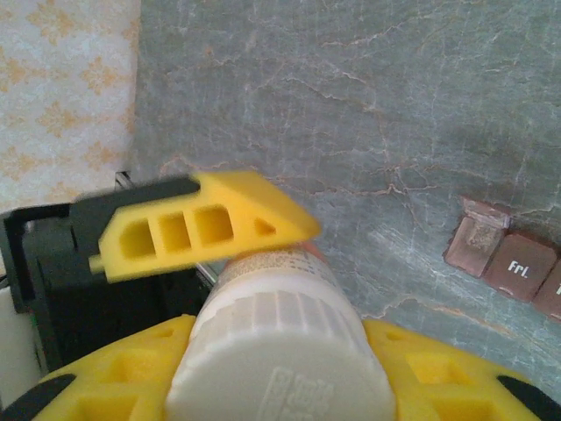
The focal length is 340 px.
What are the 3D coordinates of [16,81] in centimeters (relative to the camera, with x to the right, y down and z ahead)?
(-37.6, -17.7, 47.7)

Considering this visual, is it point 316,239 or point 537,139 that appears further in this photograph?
point 316,239

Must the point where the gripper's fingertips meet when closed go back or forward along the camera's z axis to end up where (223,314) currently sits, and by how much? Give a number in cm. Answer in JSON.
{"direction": "back", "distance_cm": 2.7}

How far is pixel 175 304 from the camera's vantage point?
0.488 ft

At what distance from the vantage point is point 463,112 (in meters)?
0.233

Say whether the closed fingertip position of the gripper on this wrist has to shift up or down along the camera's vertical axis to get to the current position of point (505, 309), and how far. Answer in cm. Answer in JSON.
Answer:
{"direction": "down", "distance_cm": 3.6}

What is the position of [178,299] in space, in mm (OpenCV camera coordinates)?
(-47, 40, 150)

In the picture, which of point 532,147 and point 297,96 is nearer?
point 532,147

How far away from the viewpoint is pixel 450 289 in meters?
0.264

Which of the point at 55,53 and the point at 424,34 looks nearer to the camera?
the point at 424,34

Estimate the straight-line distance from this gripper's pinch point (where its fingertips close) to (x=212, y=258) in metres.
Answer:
0.030

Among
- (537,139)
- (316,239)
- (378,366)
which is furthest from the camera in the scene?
(316,239)

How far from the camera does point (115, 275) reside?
0.102m

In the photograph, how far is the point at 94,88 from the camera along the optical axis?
55.1cm

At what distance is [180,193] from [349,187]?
0.750ft

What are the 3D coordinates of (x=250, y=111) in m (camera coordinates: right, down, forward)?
(-0.037, -0.105, 0.374)

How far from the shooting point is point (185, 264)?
3.92 inches

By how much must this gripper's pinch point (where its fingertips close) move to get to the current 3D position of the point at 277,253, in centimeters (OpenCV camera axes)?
(-0.2, -2.3, 0.0)

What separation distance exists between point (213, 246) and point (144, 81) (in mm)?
504

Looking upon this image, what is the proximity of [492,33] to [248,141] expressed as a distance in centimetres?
24.5

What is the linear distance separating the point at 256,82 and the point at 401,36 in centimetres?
15.9

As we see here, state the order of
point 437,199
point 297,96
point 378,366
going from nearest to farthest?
point 378,366
point 437,199
point 297,96

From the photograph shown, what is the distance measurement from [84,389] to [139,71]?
1.820 ft

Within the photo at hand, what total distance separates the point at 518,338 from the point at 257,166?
28.0 cm

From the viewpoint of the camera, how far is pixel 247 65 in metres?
0.362

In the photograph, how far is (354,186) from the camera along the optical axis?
11.96 inches

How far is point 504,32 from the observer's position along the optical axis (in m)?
0.208
